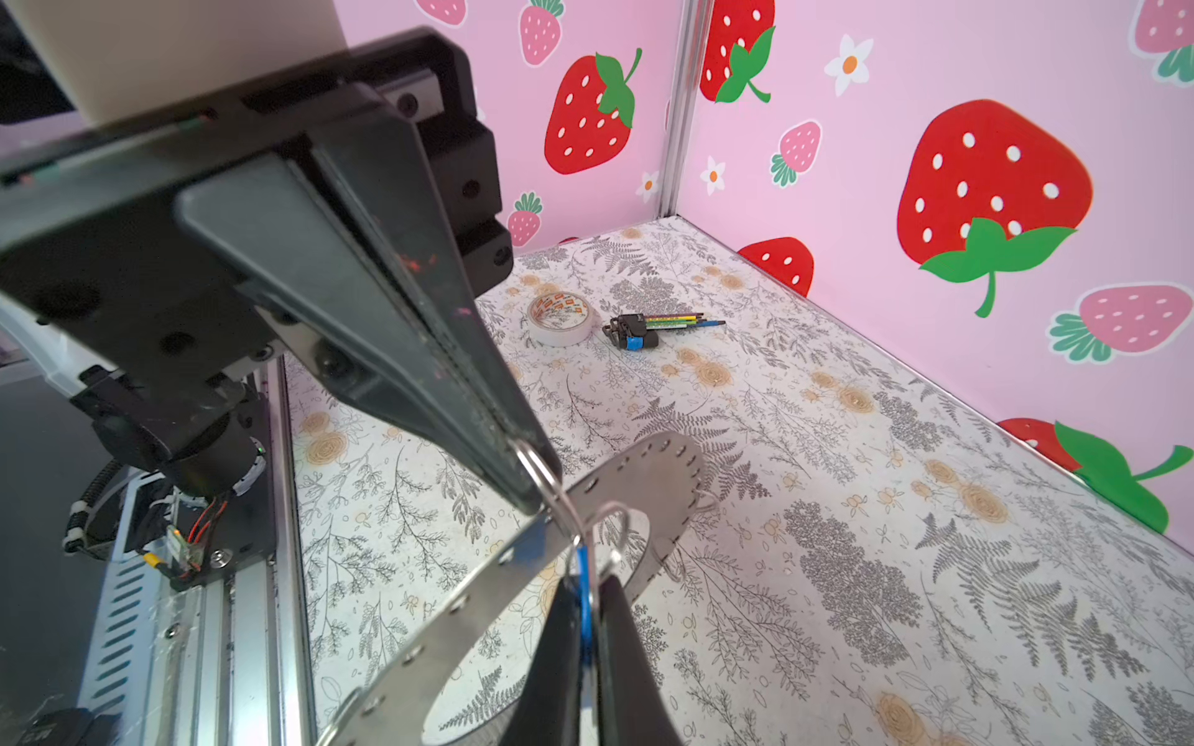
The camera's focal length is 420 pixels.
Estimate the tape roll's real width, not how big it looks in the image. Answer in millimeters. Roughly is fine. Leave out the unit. 91
